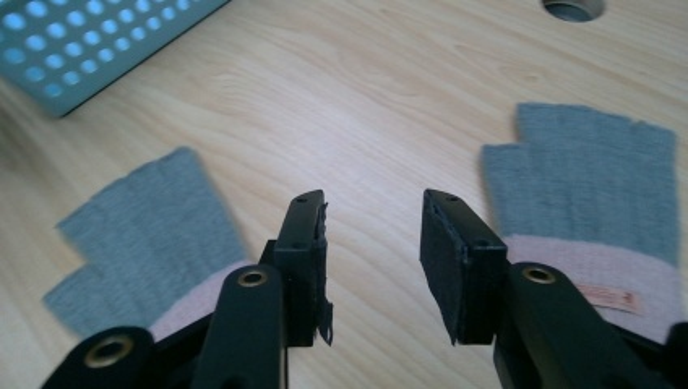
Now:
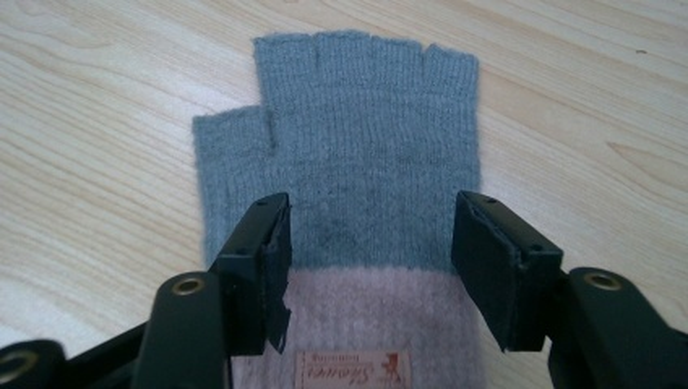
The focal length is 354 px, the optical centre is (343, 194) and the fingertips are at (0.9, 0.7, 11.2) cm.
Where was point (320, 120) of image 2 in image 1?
[566, 158]
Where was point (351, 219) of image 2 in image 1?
[593, 217]
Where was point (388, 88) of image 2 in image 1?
[609, 144]
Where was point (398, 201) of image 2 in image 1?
[623, 213]
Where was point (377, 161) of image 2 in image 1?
[607, 187]
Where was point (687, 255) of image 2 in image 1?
out of view
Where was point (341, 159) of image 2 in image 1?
[583, 182]
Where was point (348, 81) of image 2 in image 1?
[581, 137]
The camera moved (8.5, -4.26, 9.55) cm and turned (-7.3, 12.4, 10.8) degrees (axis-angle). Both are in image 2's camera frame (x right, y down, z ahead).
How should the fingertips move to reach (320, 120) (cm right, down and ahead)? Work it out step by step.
In image 1: (566, 158)
Lens distortion: small
Without the rotation = (566, 158) rotated by (7.3, -12.4, -10.8) degrees = (462, 86)
Shift in x = 462 − 320 = 142 px
Pixels from centre = 462 − 343 = 119 px
Depth = (focal length × move right − pixels from centre × move ahead) ÷ shift = (354 × 8.5 − 119 × 9.55) ÷ 142 = (3009 − 1136.45) ÷ 142 = 1872.55 ÷ 142 = 13.2 cm
Right of the camera = (x − centre x) × depth ÷ focal length = (320 − 343) × 13.2 ÷ 354 = -0.9 cm
Down from the camera = (y − centre y) × depth ÷ focal length = (120 − 194) × 13.2 ÷ 354 = -2.8 cm
Offset = (right, down, depth) − fingertips = (-0.9, -2.8, 13.2) − (0.9, 0.7, 11.2) = (-1.8, -3.5, 2.0) cm
Between the fingers? no
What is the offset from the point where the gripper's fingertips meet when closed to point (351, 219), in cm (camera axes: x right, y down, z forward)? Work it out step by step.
In image 1: (593, 217)
Lens distortion: small
Without the rotation = (593, 217) rotated by (7.3, -12.4, -10.8) degrees = (490, 136)
Shift in x = 490 − 351 = 139 px
Pixels from centre = 490 − 343 = 147 px
Depth = (focal length × move right − pixels from centre × move ahead) ÷ shift = (354 × 8.5 − 147 × 9.55) ÷ 139 = (3009 − 1403.85) ÷ 139 = 1605.15 ÷ 139 = 11.5 cm
Right of the camera = (x − centre x) × depth ÷ focal length = (351 − 343) × 11.5 ÷ 354 = 0.3 cm
Down from the camera = (y − centre y) × depth ÷ focal length = (219 − 194) × 11.5 ÷ 354 = 0.8 cm
Offset = (right, down, depth) − fingertips = (0.3, 0.8, 11.5) − (0.9, 0.7, 11.2) = (-0.6, 0.1, 0.3) cm
Between the fingers? yes
